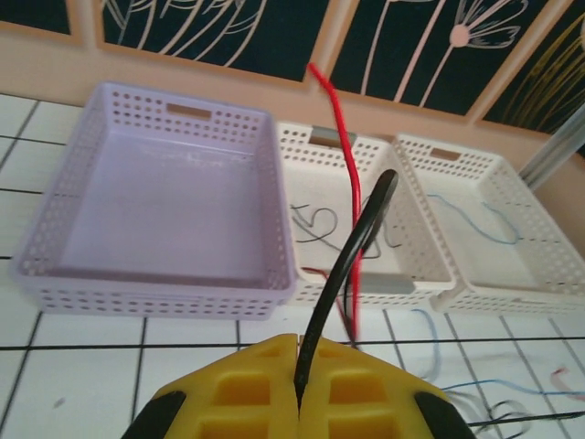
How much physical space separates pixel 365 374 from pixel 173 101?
1.788 ft

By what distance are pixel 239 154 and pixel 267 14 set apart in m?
0.214

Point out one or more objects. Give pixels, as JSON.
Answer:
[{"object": "red cable", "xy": [348, 156]}, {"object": "black cable", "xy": [353, 246]}]

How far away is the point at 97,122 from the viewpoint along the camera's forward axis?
19.69 inches

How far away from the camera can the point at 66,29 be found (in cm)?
49.9

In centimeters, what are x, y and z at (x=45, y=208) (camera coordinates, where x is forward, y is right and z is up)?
(35.0, -24.0, 1.2)

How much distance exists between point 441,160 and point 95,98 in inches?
23.90

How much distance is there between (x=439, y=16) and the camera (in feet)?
1.858

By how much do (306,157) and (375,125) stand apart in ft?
0.599

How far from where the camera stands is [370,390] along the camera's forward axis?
2.79 inches

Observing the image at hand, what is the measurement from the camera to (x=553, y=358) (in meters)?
0.515

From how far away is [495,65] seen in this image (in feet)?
2.125

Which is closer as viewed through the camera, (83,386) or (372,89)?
(83,386)

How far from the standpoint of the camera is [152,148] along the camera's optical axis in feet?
1.833

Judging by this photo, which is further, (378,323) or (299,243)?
(299,243)

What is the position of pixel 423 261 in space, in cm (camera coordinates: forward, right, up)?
(49.8, 18.3, -5.5)

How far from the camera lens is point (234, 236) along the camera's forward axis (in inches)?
19.41

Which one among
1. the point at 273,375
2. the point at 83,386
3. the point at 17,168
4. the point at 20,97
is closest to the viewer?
the point at 273,375
